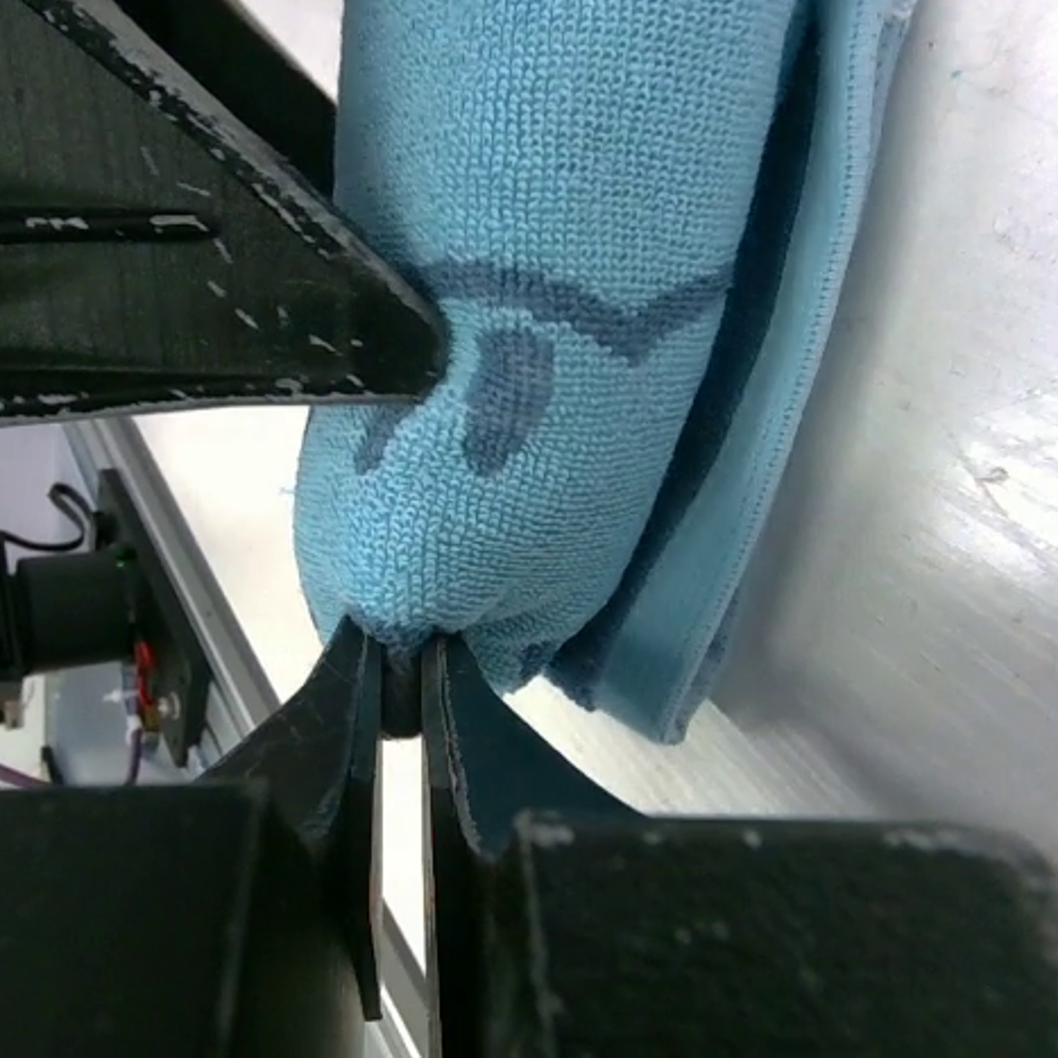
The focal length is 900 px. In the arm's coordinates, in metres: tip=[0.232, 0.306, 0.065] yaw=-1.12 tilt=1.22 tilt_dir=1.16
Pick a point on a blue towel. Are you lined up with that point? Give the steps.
Blue towel: pixel (612, 164)
Where the gripper would land if lowered straight down: (642, 608)
Gap right in the picture ~ 0.044 m, ignoring height (the point only appears left of the landing spot because of the viewpoint)
Gap up in the picture ~ 0.065 m
Picture right, in the arm's axes = (cos(yaw), sin(yaw)) = (cos(-1.12), sin(-1.12)) = (0.436, -0.900)
Picture up, in the arm's axes = (-sin(yaw), cos(yaw)) = (0.900, 0.436)
Move = gap right * picture right + gap up * picture up = 0.044 * (0.436, -0.900) + 0.065 * (0.900, 0.436) = (0.078, -0.011) m
New position = tip + move = (0.232, 0.306) + (0.078, -0.011) = (0.310, 0.295) m
Distance to move = sqrt(0.078**2 + (-0.011)**2) = 0.079 m
Lined up (within 0.02 m)? 0.079 >= 0.02, so no
